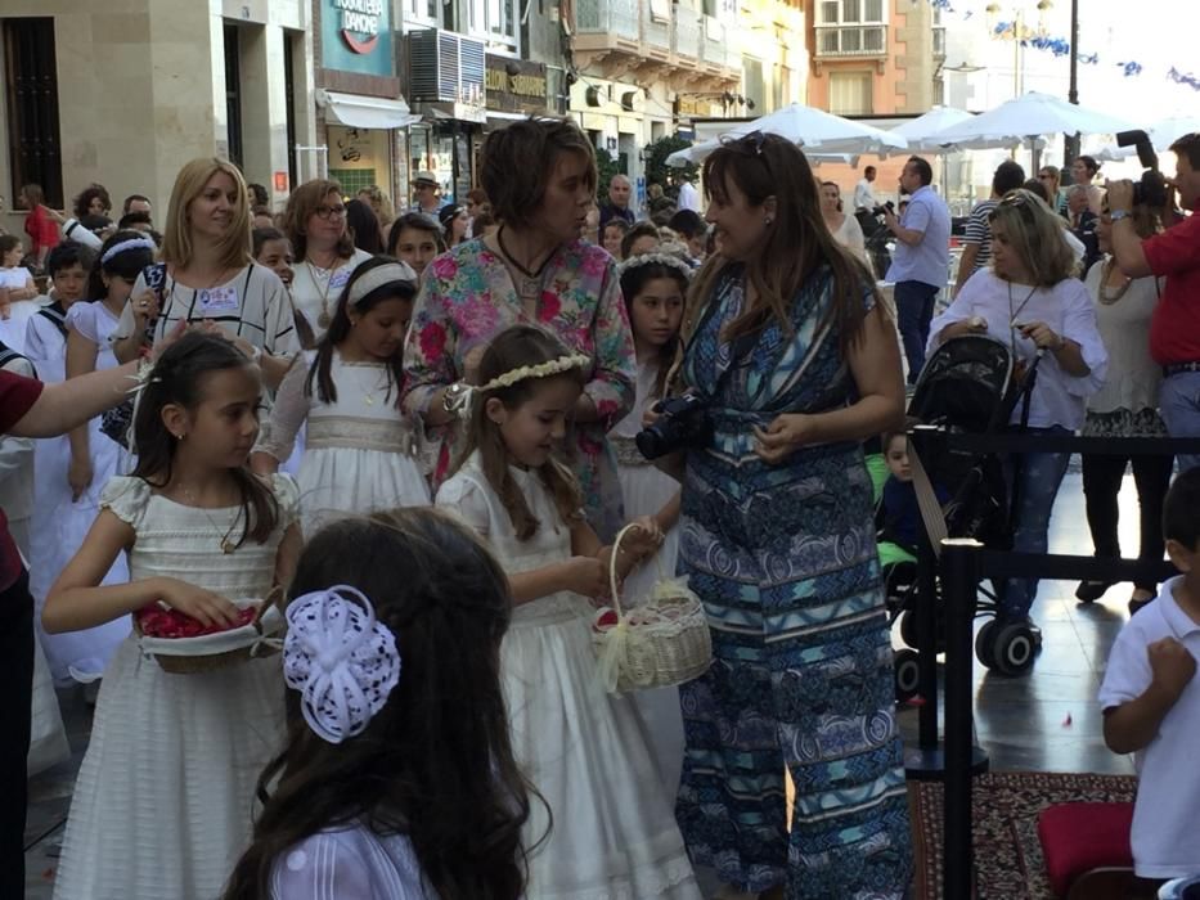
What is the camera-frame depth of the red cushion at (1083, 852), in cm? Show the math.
Opposite edges: (1067, 802), (1067, 899)
Physical span parallel to the image plane ≈ 25.5 cm
Apparent span = 899 - 802 = 97 px
Focal length ≈ 1760 px
Distance from the camera = focal length * physical span / apparent span = 1760 * 25.5 / 97 = 462.7 cm
